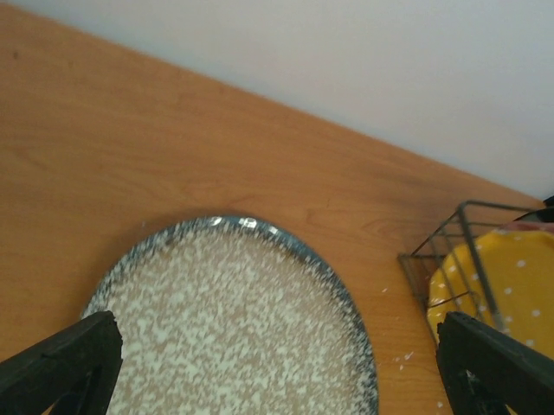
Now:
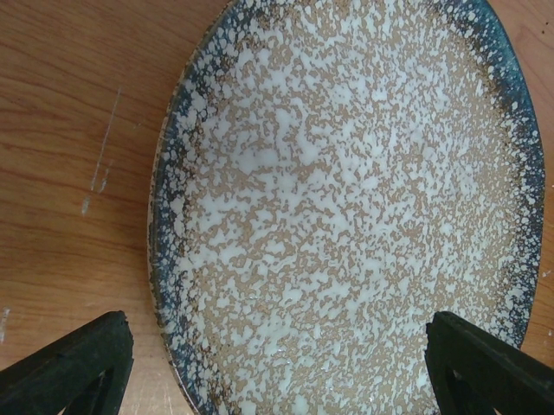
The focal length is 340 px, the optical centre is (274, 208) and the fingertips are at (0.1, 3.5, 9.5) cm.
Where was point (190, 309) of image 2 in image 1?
out of view
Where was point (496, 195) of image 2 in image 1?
[321, 315]
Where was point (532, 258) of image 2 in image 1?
[366, 348]
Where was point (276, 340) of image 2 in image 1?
out of view
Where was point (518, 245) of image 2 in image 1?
[352, 343]
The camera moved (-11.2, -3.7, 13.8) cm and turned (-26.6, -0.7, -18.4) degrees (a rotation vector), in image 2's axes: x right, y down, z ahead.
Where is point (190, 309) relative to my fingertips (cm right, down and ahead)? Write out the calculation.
Same point in image 1: out of view, so can't triangulate
Depth by eye ≈ 12.0 cm
Right of the camera = (x - centre x) × depth / focal length = (190 - 274) × 12.0 / 340 = -3.0 cm
Down from the camera = (y - centre y) × depth / focal length = (309 - 208) × 12.0 / 340 = 3.6 cm
From the fingertips = (right, down, depth) - fingertips = (-3.0, 3.6, 12.0) - (0.1, 3.5, 9.5) = (-3.1, 0.1, 2.5) cm
Would closing now pinch that exact spot? no
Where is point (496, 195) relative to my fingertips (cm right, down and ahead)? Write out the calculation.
Same point in image 1: (321, 315)
Lens distortion: small
With the camera's turn undone = (321, 315) rotated by (26.6, 0.7, 18.4) degrees = (313, 166)
Parallax in x = 313 - 496 = -183 px
Pixels from centre = 313 - 274 = 39 px
Depth = (focal length × move right - pixels from centre × move ahead) / parallax = (340 × (-11.2) - 39 × 13.8) / (-183) = (-3808 - 538.2) / (-183) = -4346.2 / (-183) = 23.7 cm
Right of the camera ≈ 15.7 cm
Down from the camera ≈ -0.9 cm
From the fingertips = (right, down, depth) - fingertips = (15.7, -0.9, 23.7) - (0.1, 3.5, 9.5) = (15.6, -4.4, 14.2) cm
Would closing now pinch that exact spot? no
